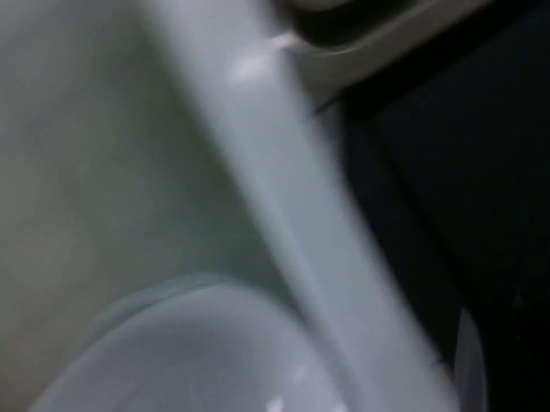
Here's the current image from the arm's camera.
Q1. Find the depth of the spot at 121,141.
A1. Approx. 28 centimetres

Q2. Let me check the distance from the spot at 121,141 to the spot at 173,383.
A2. Approx. 13 centimetres

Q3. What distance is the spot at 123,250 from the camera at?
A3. Approx. 28 centimetres

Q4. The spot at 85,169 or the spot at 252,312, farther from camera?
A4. The spot at 85,169

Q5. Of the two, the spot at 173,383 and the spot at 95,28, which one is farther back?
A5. The spot at 95,28

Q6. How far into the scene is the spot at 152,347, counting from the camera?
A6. Approx. 22 centimetres

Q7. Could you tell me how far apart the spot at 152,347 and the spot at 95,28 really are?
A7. Approx. 17 centimetres

